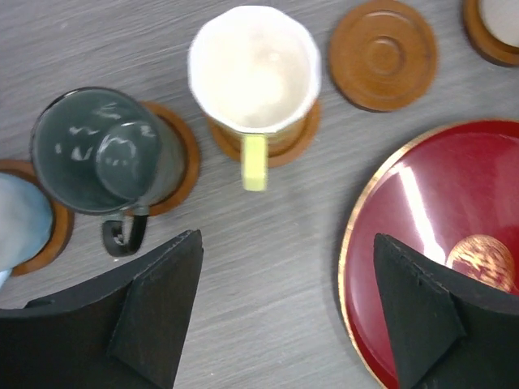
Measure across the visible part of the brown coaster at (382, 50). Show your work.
Physical size ≈ 10.7 cm
Opposite edges: (329, 55), (437, 55)
Size in pixels = 437 - 329 = 108 px
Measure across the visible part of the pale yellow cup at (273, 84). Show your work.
Physical size ≈ 7.9 cm
Opposite edges: (212, 118), (319, 59)
Size in pixels = sqrt((319 - 212)^2 + (118 - 59)^2) = 122 px
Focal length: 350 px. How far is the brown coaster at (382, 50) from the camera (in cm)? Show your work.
Depth = focal length * physical size / size in pixels = 350 * 10.7 / 108 = 34.7 cm
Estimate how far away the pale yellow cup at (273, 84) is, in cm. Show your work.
Depth = focal length * physical size / size in pixels = 350 * 7.9 / 122 = 22.7 cm
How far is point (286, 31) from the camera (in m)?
0.222
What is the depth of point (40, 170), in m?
0.241
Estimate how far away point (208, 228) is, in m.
0.343
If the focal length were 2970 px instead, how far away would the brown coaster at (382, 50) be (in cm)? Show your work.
Depth = focal length * physical size / size in pixels = 2970 * 10.7 / 108 = 294.2 cm
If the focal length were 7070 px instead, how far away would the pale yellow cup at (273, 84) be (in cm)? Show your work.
Depth = focal length * physical size / size in pixels = 7070 * 7.9 / 122 = 457.8 cm
